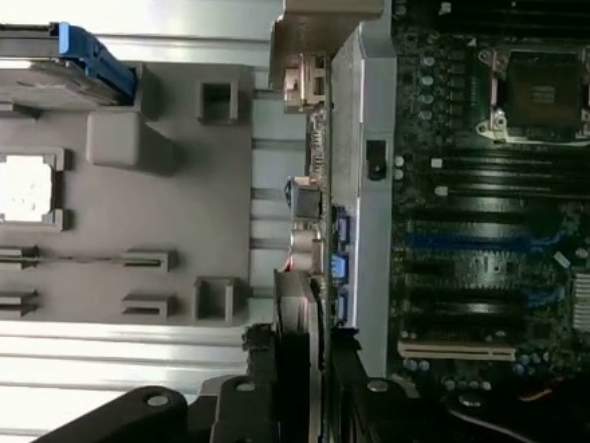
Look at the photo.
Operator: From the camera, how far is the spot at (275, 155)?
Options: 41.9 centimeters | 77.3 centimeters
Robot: 41.9 centimeters
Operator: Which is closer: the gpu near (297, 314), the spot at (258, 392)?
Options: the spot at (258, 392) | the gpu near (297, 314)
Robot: the spot at (258, 392)
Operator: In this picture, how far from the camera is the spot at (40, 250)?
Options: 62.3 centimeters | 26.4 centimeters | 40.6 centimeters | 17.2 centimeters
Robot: 40.6 centimeters
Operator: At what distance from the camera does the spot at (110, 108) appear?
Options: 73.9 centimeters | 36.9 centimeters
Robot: 36.9 centimeters
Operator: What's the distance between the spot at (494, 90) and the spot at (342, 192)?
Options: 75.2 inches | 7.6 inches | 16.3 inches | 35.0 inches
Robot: 7.6 inches
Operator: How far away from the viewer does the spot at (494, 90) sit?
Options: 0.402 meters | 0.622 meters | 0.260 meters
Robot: 0.402 meters
